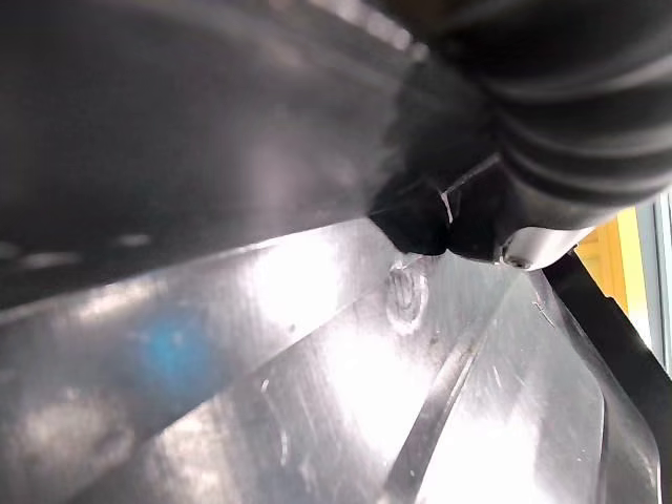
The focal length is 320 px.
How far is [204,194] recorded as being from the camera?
2.42 inches

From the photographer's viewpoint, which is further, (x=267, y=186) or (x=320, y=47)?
(x=267, y=186)

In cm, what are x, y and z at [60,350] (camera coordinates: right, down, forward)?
(-5.9, 1.8, 6.5)

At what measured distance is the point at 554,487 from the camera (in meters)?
0.127

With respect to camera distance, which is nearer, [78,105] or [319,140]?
[78,105]

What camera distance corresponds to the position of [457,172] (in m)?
0.094

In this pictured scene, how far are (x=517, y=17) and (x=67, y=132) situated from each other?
6.2 cm

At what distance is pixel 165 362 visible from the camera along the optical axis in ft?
0.247

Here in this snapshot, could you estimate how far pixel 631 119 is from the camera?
0.132ft

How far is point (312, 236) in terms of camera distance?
8.4cm

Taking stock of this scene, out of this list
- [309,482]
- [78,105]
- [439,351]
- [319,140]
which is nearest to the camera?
[78,105]

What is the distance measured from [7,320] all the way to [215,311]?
0.123 feet

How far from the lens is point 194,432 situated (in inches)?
3.04

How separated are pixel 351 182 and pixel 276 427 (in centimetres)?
7.0

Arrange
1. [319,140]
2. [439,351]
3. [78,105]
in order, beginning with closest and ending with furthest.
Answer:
[78,105] → [319,140] → [439,351]

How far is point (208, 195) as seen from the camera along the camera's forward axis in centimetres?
6.2

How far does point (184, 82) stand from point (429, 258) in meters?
0.091

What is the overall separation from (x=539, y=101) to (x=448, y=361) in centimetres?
11.1

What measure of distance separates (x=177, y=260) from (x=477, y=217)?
82mm

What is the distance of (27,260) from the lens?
53mm

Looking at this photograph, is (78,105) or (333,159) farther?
(333,159)

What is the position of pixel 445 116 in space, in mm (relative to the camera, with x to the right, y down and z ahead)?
(22, -32, 70)

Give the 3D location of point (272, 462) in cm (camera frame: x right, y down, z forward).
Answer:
(-1.9, 5.2, 8.2)
